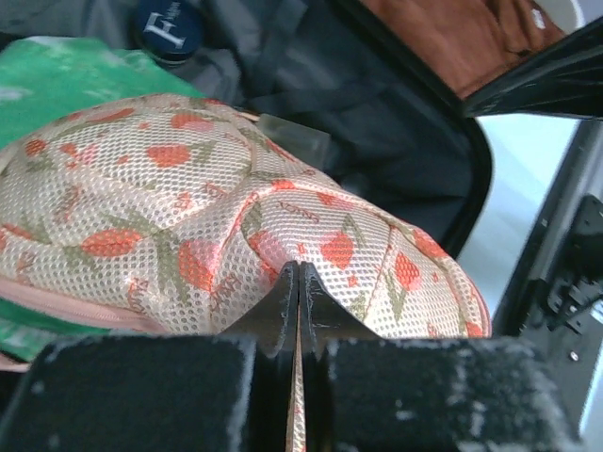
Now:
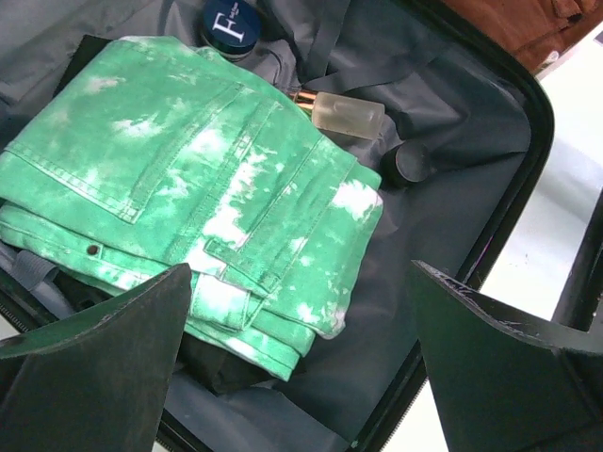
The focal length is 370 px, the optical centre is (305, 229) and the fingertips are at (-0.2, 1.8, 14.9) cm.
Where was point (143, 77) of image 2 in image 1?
[55, 91]
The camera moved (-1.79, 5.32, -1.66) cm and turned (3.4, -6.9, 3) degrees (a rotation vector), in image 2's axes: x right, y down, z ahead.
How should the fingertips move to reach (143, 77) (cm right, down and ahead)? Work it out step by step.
Match in image 1: (55, 91)
Lens distortion: small
Corrected for the turn = (55, 91) rotated by (-3.4, 6.9, -3) degrees = (113, 135)
Shift in y = 135 - 77 = 58 px
Pixels from centre = 135 - 229 = -94 px
Depth = (focal length * move down - pixels from centre * move ahead) / shift = (370 * 5.32 - (-94) * (-1.66)) / 58 = (1968.4 - 156.04) / 58 = 1812.36 / 58 = 31.2 cm
Right of the camera: about -13.8 cm
Down from the camera: about -13.0 cm
Offset = (right, down, depth) - fingertips = (-13.8, -13.0, 31.2) - (-0.2, 1.8, 14.9) = (-13.6, -14.8, 16.3) cm
Is that point where the fingertips would close? no
